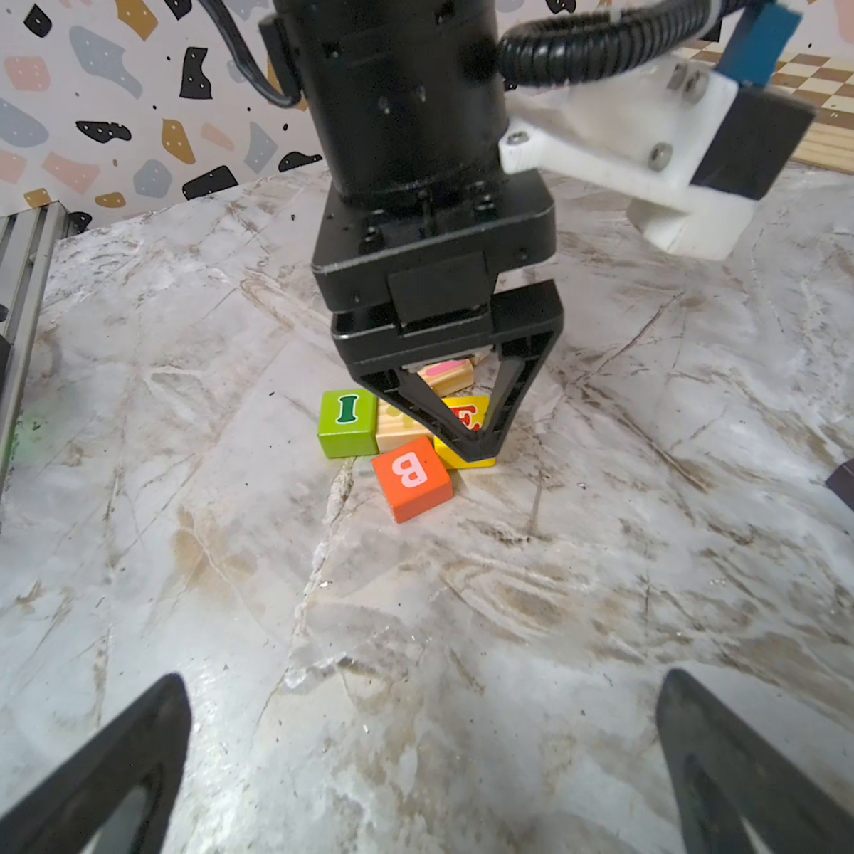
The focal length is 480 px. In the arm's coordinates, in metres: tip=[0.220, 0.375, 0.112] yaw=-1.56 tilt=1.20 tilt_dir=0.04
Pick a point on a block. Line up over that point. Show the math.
Block: at (413, 478)
Where the gripper would land: (452, 778)
Gap right in the image: about -0.014 m
Gap up in the image: about 0.105 m
Image right, in the arm's axes = (cos(yaw), sin(yaw)) = (cos(-1.56), sin(-1.56)) = (0.011, -1.000)
Image up, in the arm's axes = (-sin(yaw), cos(yaw)) = (1.000, 0.011)
Move = gap right * image right + gap up * image up = -0.014 * (0.011, -1.000) + 0.105 * (1.000, 0.011) = (0.105, 0.015) m
Target = tip + move = (0.220, 0.375) + (0.105, 0.015) = (0.325, 0.390) m
Distance to move = sqrt(0.105^2 + 0.015^2) = 0.106 m
Lined up already (within 0.02 m)? 0.106 >= 0.02, so no
